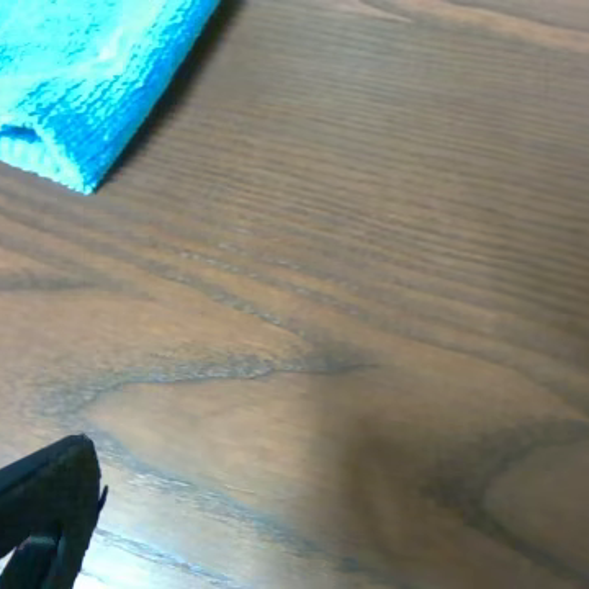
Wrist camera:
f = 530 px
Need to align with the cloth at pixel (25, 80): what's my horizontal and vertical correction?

14 centimetres to the left and 6 centimetres up

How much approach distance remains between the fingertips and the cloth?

16 centimetres

